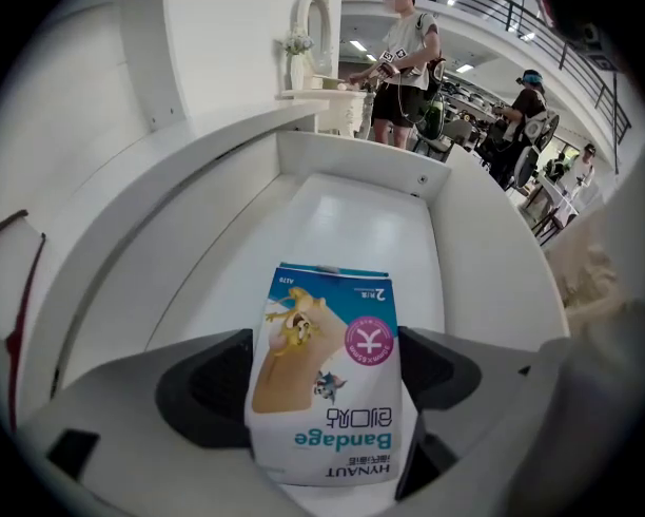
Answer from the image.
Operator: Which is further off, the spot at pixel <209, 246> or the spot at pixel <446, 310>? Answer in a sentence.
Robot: My answer is the spot at pixel <209, 246>.
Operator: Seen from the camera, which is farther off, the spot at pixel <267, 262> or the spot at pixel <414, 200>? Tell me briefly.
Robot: Looks like the spot at pixel <414, 200>.
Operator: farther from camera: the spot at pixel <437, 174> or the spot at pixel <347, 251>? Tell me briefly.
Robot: The spot at pixel <437, 174>, I'd say.
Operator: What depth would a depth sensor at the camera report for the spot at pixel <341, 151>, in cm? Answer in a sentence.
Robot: It's 21.6 cm away.
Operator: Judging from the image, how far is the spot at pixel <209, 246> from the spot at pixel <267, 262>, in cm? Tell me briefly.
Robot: roughly 8.7 cm
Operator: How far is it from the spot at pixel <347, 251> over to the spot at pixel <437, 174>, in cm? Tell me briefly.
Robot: Approximately 19.1 cm.
